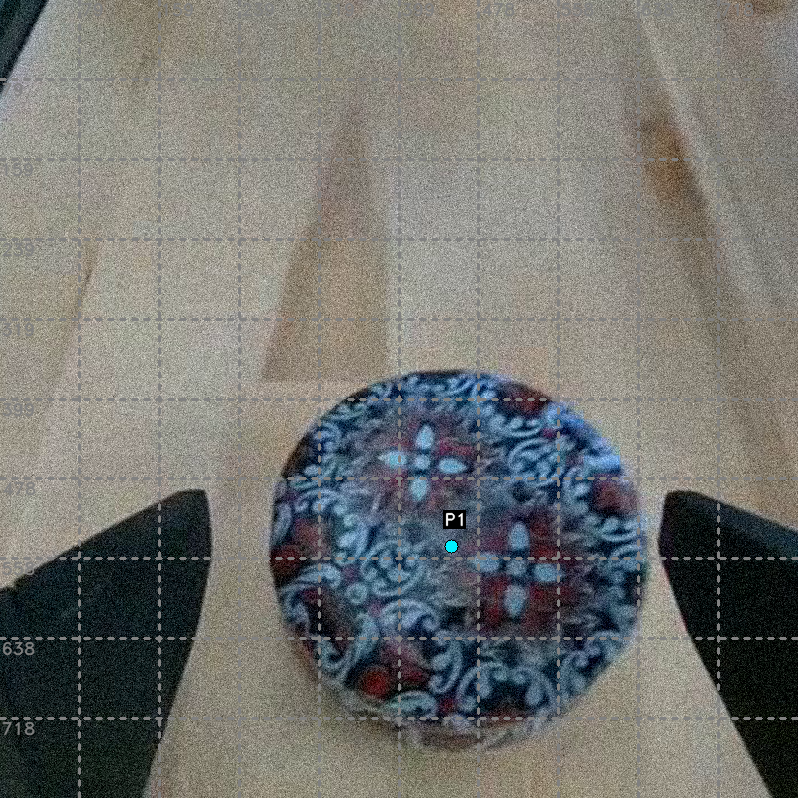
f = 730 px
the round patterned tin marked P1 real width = 0.057 meters
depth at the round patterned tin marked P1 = 0.109 meters
